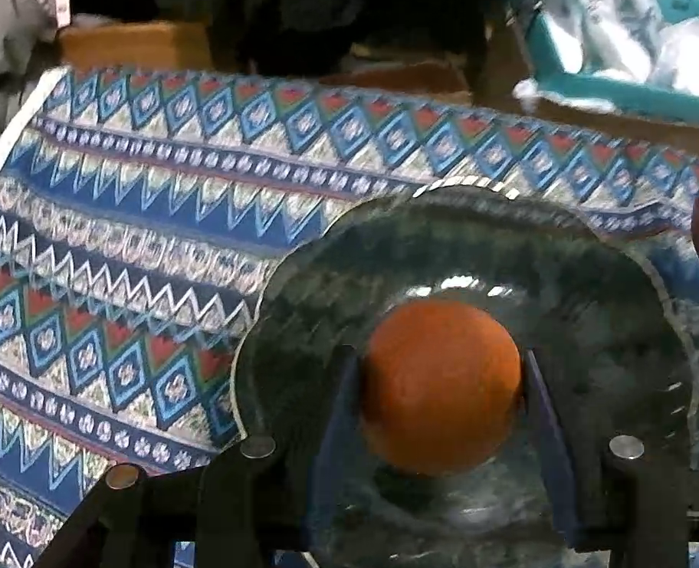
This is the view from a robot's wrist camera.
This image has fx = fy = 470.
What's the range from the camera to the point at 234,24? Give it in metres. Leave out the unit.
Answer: 0.692
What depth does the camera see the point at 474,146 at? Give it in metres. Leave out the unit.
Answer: 0.328
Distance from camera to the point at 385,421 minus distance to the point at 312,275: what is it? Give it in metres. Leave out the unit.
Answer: -0.171
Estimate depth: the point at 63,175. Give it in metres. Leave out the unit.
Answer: 0.328
